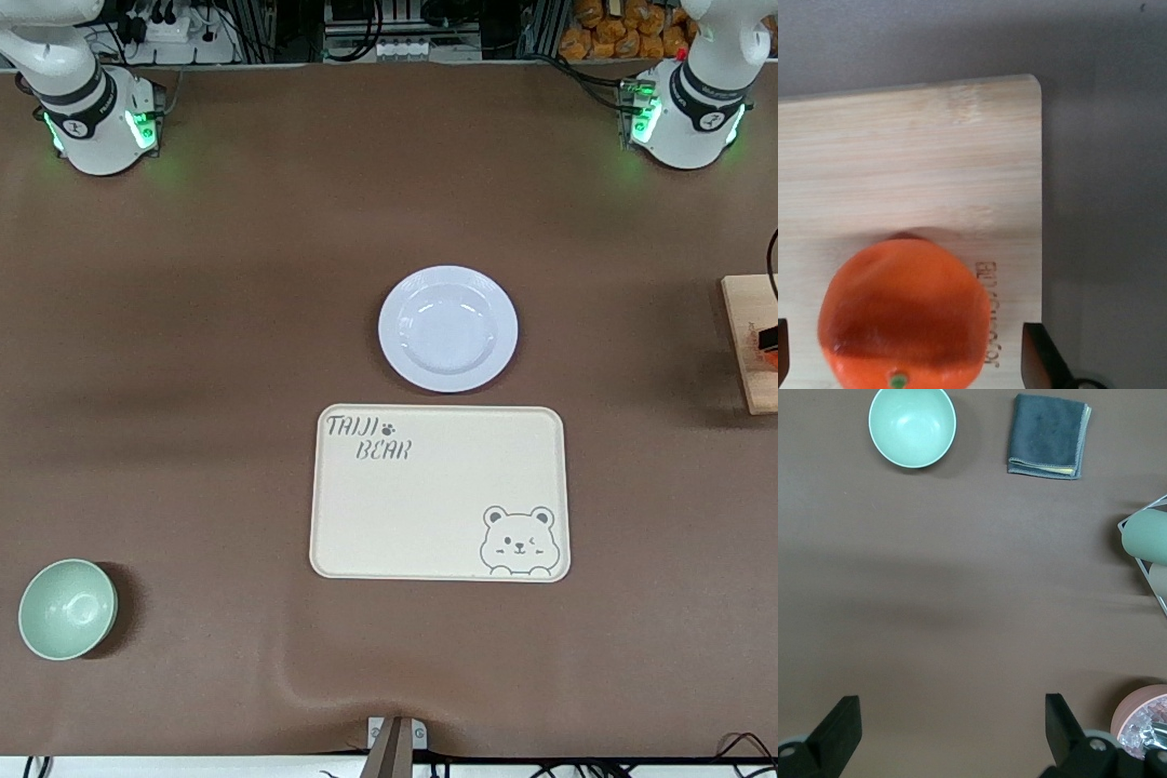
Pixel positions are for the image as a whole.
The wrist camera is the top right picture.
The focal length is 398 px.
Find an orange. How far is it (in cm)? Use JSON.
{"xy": [903, 337], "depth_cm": 14.7}
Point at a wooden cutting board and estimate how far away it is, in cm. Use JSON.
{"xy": [805, 179], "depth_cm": 18.8}
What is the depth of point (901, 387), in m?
0.153
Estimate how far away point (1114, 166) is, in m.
0.183
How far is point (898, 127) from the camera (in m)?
0.173
